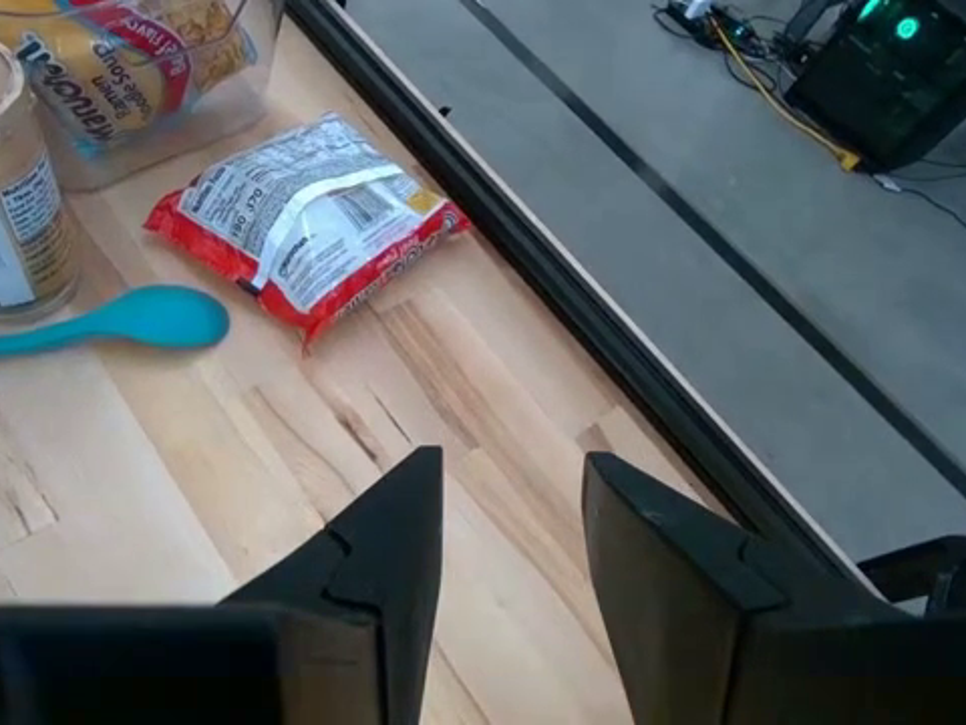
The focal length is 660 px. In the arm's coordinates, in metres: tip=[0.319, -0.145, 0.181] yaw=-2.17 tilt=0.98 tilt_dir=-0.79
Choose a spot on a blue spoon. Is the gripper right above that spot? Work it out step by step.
Blue spoon: at (162, 315)
Going straight down, the gripper lands at: (350, 671)
Error right in the image ~ -0.107 m
Error up in the image ~ 0.151 m
Image right, in the arm's axes = (cos(yaw), sin(yaw)) = (cos(-2.17), sin(-2.17)) = (-0.564, -0.826)
Image up, in the arm's axes = (-sin(yaw), cos(yaw)) = (0.826, -0.564)
Move = error right * image right + error up * image up = -0.107 * (-0.564, -0.826) + 0.151 * (0.826, -0.564) = (0.185, 0.003) m
Goal = tip + move = (0.319, -0.145) + (0.185, 0.003) = (0.504, -0.142) m
Length of the move = sqrt(0.185**2 + 0.003**2) = 0.185 m
Lined up (within 0.02 m)? 0.185 >= 0.02, so no
